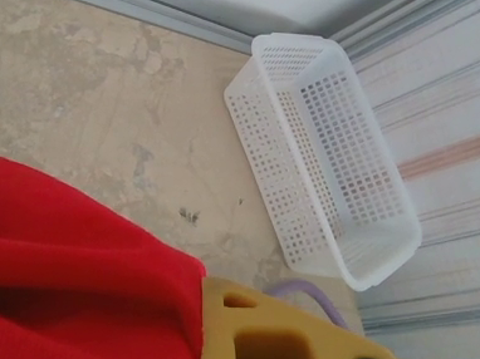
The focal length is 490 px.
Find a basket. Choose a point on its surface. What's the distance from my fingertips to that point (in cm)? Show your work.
Where the fingertips would meet: at (192, 302), depth ≈ 9.4 cm
Basket: at (337, 202), depth ≈ 81.0 cm
Ahead = object depth - fingertip depth = 81.0 - 9.4 = 71.6 cm
Right of the fingertips ≈ 24.6 cm
Down from the fingertips ≈ 9.7 cm
Total distance = sqrt(ahead^2 + right^2 + down^2) = sqrt(71.6^2 + 24.6^2 + 9.7^2) = 76.3 cm
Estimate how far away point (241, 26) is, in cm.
91.6
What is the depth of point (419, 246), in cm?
72.6
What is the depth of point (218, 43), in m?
0.77
